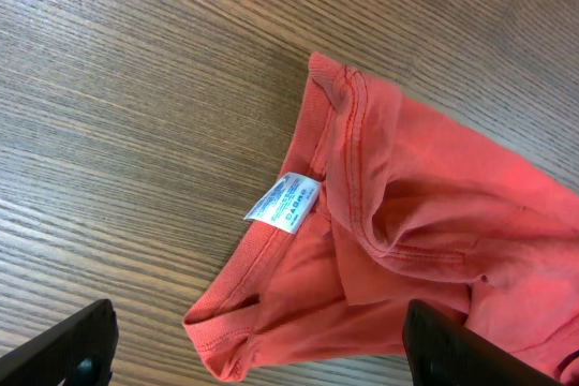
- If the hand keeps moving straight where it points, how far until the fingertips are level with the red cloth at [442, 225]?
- The red cloth at [442, 225] is 9.8 cm ahead.
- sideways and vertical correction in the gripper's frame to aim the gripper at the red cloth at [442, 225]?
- Move the gripper 10.2 cm right and 3.0 cm down.
